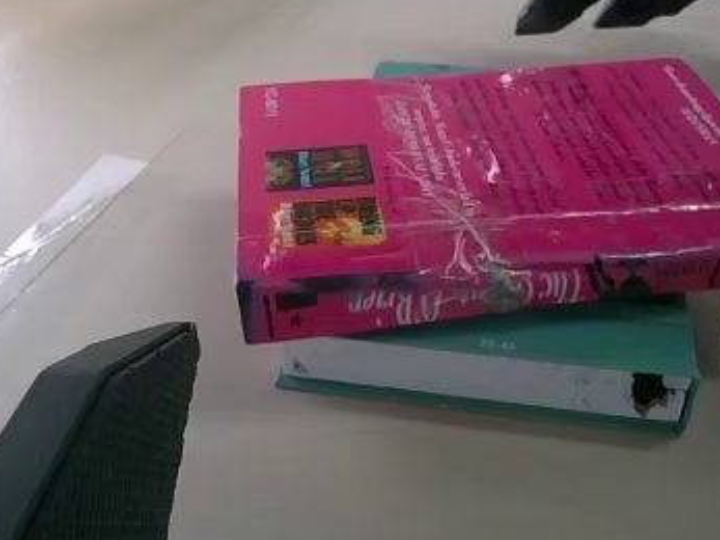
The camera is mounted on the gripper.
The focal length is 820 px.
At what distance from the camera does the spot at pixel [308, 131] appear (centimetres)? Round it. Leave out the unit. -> 36
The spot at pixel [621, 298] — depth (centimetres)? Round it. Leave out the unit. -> 31
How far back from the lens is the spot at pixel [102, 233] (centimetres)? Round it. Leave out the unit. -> 39
